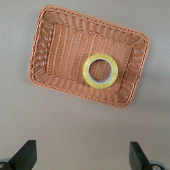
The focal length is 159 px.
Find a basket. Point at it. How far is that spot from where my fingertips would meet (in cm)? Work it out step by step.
Where the fingertips would meet: at (83, 150), depth ~ 16.4 cm
Basket: at (39, 52), depth ~ 49.9 cm
Ahead = object depth - fingertip depth = 49.9 - 16.4 = 33.5 cm
Right of the fingertips ~ -16.1 cm
Down from the fingertips ~ -18.4 cm
Total distance = sqrt(ahead**2 + right**2 + down**2) = sqrt(33.5**2 + (-16.1)**2 + (-18.4)**2) = 41.5 cm
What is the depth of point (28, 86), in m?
0.56
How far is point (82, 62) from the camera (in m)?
0.55
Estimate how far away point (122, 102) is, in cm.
52.6
